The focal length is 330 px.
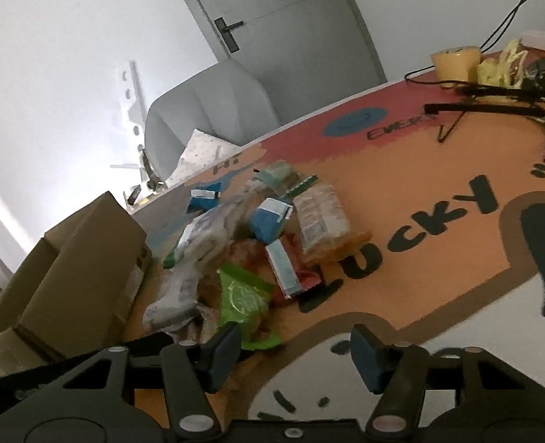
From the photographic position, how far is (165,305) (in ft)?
0.788

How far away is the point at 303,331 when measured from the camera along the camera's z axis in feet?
0.645

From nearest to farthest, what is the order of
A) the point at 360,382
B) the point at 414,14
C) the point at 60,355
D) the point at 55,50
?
the point at 360,382 → the point at 60,355 → the point at 414,14 → the point at 55,50

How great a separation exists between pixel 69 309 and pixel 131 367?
0.660ft

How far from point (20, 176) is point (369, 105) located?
2548 mm

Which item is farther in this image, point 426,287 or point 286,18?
point 286,18

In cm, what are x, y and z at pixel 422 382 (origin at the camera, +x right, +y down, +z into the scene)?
(3.6, 3.8, 6.6)

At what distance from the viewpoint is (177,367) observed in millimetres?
78

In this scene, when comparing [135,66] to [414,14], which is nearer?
[414,14]

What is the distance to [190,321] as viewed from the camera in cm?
22.8

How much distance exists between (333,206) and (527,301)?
155mm

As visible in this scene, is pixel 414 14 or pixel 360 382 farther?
pixel 414 14

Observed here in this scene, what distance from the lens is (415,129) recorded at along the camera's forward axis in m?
0.343

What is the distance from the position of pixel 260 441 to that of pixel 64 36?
2343 millimetres

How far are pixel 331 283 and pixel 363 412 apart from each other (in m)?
0.098

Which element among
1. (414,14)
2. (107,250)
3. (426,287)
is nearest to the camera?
(426,287)

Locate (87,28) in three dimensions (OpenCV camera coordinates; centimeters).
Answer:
(-115.7, -121.5, 153.5)

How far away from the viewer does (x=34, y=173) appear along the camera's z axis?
1.946m

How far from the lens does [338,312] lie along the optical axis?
19.7 centimetres

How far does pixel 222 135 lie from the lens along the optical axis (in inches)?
44.27

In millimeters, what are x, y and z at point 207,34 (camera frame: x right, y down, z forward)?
(-390, -1092, 1665)

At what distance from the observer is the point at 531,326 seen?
4.81 inches

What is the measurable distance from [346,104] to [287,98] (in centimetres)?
149.3
